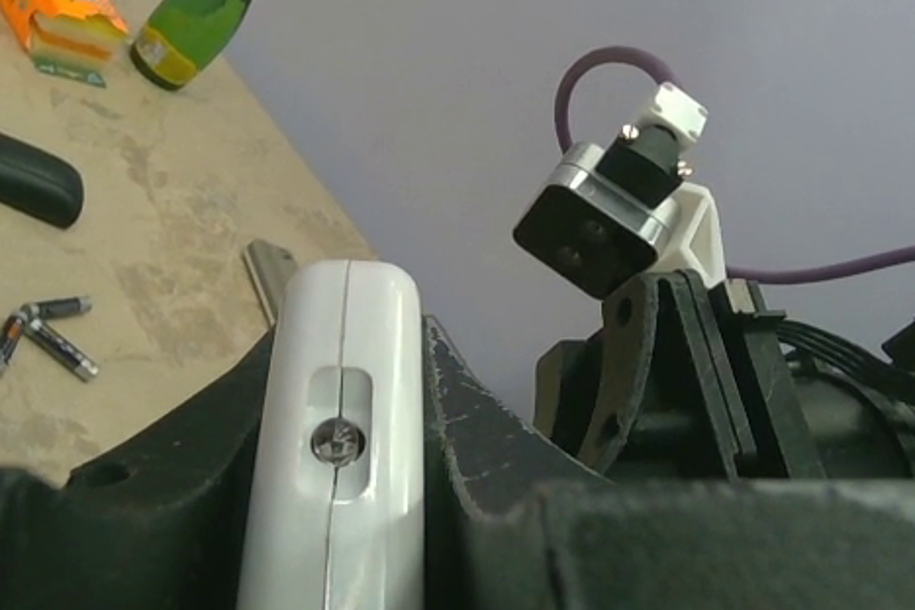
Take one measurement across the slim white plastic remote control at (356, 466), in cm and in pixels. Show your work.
Actual size ≈ 1.6 cm
Edge pixels: (255, 466), (422, 466)
Apparent size = 422 - 255 = 167 px
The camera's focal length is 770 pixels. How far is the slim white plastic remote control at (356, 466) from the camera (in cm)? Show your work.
Depth = focal length * actual size / apparent size = 770 * 1.6 / 167 = 7.4 cm
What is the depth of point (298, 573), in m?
0.066
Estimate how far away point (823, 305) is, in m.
0.712
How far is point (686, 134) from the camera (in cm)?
23.0
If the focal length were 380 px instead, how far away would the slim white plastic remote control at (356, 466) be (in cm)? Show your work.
Depth = focal length * actual size / apparent size = 380 * 1.6 / 167 = 3.6 cm
